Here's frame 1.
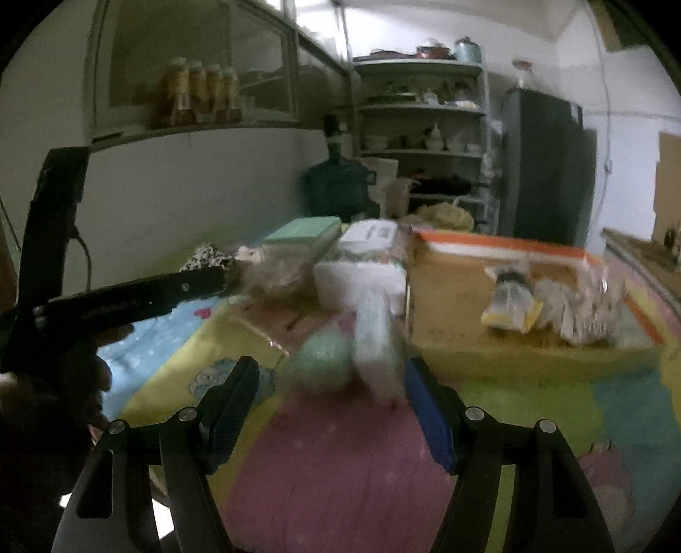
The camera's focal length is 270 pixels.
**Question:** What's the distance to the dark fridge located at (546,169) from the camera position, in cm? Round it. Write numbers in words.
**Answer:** One hundred thirty centimetres.

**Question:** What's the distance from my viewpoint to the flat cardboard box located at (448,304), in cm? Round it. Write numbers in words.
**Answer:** Twenty-five centimetres.

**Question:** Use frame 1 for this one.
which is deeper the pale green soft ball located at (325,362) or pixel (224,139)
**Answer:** Pixel (224,139).

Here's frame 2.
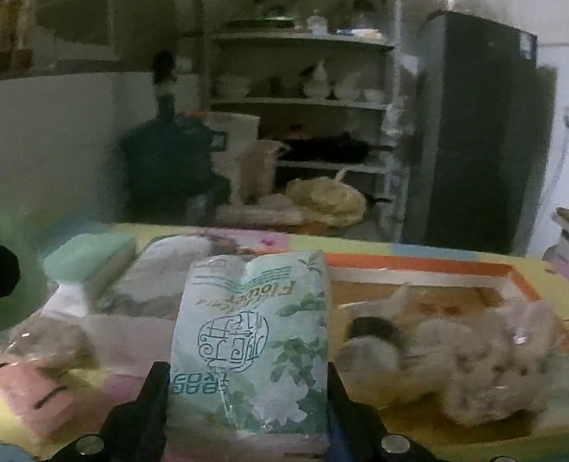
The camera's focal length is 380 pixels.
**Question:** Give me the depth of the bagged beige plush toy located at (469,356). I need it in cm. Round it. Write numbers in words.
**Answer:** Twenty-four centimetres.

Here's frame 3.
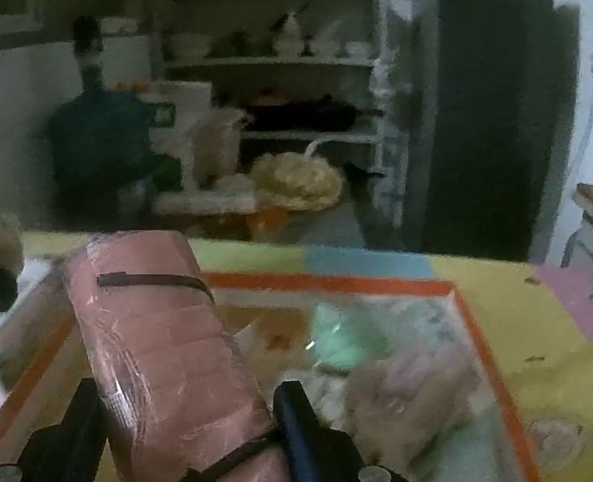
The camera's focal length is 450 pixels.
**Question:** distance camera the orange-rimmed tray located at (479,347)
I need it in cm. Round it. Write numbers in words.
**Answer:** Twenty-nine centimetres.

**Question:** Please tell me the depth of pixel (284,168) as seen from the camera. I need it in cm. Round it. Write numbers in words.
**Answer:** One hundred thirty centimetres.

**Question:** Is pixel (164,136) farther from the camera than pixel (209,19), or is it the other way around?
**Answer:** Pixel (209,19).

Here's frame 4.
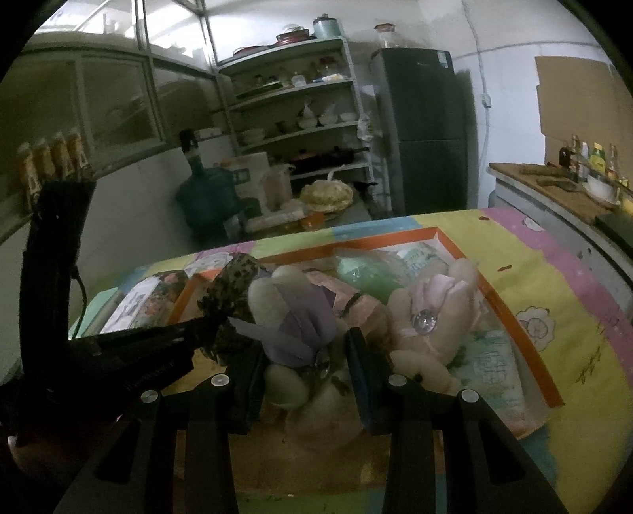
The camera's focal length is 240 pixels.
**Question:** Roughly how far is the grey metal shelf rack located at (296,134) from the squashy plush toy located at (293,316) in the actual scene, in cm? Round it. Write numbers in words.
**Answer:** One hundred eighty-six centimetres.

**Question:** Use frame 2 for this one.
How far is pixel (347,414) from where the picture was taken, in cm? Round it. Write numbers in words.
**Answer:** Nine centimetres.

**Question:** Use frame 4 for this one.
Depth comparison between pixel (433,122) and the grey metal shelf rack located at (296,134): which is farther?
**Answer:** The grey metal shelf rack located at (296,134).

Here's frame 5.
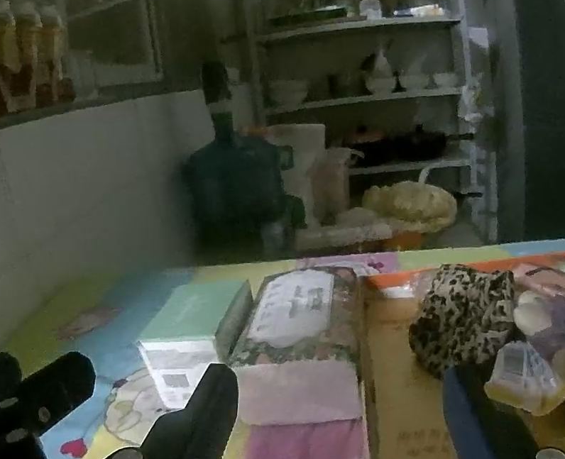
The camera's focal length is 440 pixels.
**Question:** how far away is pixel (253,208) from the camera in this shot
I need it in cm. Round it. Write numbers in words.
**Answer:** One hundred twelve centimetres.

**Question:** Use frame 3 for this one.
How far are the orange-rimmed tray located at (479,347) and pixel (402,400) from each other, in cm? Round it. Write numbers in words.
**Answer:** Eleven centimetres.

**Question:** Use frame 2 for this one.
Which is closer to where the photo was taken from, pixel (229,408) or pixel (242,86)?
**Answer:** Pixel (229,408).

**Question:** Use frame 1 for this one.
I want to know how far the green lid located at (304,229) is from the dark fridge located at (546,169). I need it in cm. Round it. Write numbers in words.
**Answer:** One hundred ninety-one centimetres.

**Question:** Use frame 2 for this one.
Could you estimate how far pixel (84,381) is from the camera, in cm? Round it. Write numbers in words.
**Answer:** Twenty-three centimetres.

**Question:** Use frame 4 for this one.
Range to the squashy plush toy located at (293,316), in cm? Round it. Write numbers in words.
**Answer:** Ten centimetres.

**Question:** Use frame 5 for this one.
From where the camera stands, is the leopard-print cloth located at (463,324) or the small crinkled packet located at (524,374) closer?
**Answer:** The small crinkled packet.

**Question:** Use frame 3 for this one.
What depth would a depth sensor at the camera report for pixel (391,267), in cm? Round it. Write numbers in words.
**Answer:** Forty-four centimetres.

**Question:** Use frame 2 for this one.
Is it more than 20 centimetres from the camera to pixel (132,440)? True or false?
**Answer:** False.

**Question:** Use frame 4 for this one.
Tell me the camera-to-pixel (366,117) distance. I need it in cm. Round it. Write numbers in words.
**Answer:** One hundred forty-eight centimetres.

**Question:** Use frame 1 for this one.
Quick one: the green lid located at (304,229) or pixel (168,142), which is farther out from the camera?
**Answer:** Pixel (168,142).

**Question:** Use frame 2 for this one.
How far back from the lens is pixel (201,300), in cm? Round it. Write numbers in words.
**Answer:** Thirteen centimetres.

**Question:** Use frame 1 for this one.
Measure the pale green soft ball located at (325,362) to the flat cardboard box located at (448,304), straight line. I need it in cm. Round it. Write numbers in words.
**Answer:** Fifteen centimetres.

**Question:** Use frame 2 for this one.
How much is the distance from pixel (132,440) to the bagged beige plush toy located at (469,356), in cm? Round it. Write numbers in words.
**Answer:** Twenty-four centimetres.

